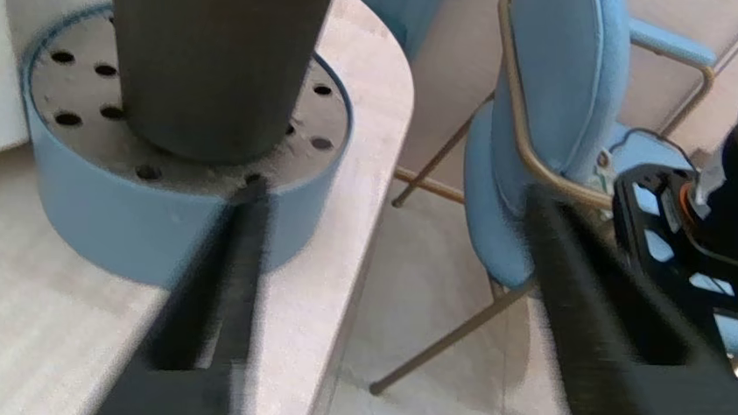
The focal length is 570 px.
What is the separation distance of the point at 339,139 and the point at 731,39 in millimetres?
1159

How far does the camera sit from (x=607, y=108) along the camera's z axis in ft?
2.036

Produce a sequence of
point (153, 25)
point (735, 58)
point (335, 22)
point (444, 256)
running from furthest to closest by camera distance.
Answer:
point (444, 256) → point (735, 58) → point (335, 22) → point (153, 25)

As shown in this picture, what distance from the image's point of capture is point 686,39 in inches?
42.79

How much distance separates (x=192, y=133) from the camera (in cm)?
20.0

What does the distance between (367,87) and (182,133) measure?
193 mm

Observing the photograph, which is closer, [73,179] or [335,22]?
[73,179]

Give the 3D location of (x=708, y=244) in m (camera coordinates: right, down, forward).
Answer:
(0.237, 0.026, 0.404)

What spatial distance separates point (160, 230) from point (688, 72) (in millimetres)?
1192

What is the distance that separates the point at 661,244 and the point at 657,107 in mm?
889

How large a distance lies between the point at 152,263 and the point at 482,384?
1.080 metres

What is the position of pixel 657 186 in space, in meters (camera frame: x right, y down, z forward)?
(0.232, -0.017, 0.466)

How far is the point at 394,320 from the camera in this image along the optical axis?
1.229 metres

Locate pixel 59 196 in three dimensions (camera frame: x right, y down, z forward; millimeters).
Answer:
(-116, -4, 206)

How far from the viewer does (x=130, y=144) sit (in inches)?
7.87

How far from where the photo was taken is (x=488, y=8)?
1.160 m

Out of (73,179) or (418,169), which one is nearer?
(73,179)

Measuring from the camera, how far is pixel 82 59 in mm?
221

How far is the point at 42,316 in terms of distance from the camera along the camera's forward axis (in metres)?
0.202

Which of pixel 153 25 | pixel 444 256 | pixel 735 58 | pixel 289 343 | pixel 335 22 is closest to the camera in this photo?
pixel 153 25

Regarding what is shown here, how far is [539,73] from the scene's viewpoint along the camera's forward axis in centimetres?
75.3

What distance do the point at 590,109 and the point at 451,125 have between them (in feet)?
2.377

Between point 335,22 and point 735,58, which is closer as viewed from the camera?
point 335,22
